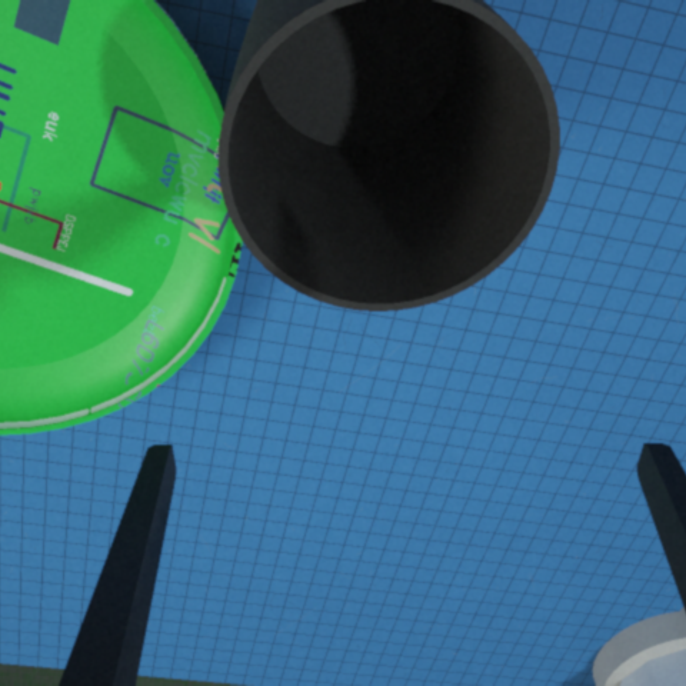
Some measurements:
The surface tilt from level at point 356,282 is 89 degrees.
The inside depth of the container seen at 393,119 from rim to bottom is 10.1 cm.
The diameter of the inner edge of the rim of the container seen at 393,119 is 7.7 cm.
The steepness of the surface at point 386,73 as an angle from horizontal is 0 degrees.
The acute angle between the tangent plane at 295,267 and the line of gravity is 1 degree.
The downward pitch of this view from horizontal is 55 degrees.
